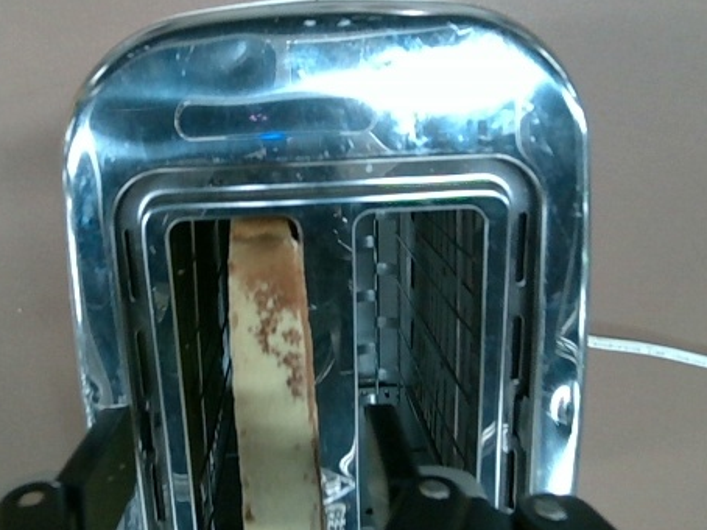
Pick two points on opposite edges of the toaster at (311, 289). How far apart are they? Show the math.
Physical size ≈ 14.7 cm
Endpoints: (72, 289), (586, 289)
Size in pixels = 586 − 72 = 514 px
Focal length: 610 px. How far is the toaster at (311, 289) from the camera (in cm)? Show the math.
Depth = focal length × physical size / size in pixels = 610 × 14.7 / 514 = 17.4 cm
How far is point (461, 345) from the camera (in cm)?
20.7
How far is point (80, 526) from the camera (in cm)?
11.6
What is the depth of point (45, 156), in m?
0.343
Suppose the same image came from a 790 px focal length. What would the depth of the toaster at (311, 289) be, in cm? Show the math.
Depth = focal length × physical size / size in pixels = 790 × 14.7 / 514 = 22.6 cm
